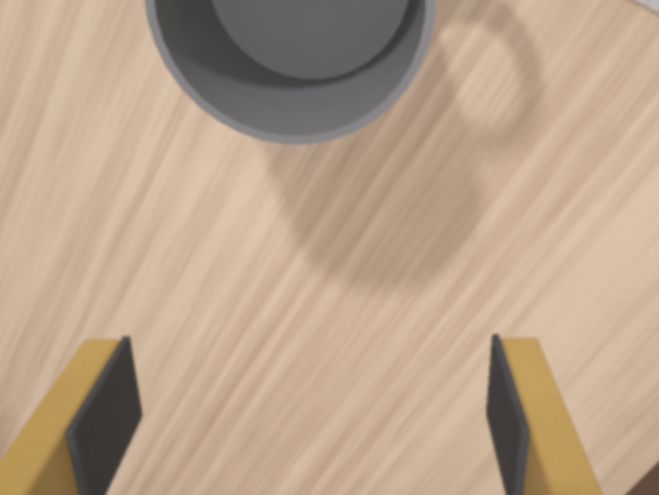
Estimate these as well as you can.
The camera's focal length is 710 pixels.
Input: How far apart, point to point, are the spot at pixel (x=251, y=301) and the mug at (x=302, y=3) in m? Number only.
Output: 0.15
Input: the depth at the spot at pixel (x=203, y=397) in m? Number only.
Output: 0.39
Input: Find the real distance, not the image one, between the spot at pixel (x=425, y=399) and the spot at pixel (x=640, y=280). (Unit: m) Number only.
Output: 0.13
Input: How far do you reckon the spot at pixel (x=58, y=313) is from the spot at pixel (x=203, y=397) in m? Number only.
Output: 0.09
